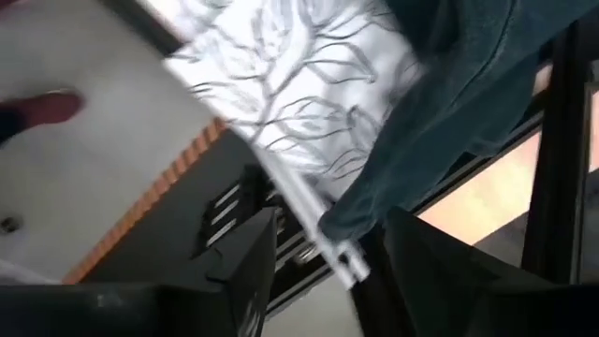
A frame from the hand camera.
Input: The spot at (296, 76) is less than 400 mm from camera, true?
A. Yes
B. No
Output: A. Yes
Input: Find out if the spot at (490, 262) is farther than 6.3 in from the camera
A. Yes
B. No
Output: B. No
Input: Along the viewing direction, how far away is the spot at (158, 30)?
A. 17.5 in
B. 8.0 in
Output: B. 8.0 in
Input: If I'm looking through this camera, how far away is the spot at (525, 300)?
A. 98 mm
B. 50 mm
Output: B. 50 mm
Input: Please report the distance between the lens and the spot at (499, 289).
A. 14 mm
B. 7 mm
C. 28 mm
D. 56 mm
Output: D. 56 mm
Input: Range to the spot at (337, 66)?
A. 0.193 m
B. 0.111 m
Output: A. 0.193 m
